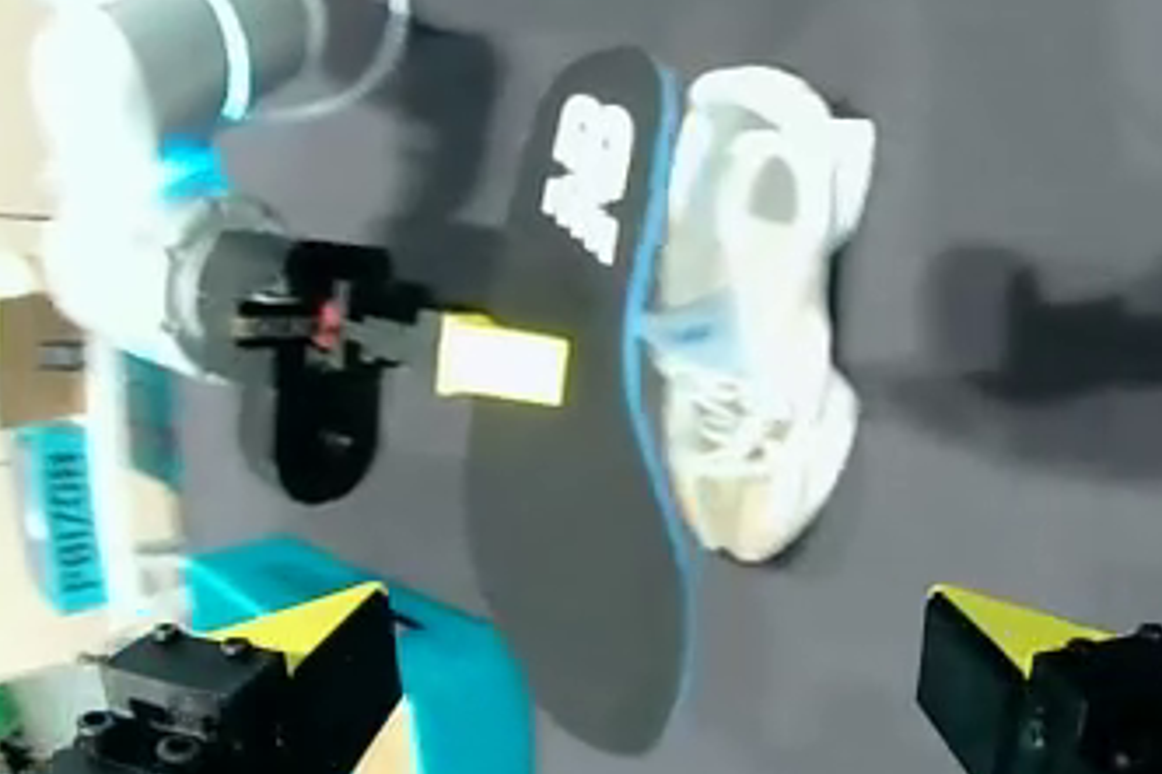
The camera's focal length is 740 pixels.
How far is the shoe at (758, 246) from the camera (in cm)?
41.8
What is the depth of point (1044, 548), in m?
0.387
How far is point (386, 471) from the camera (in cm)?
65.3
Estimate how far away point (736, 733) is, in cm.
48.1
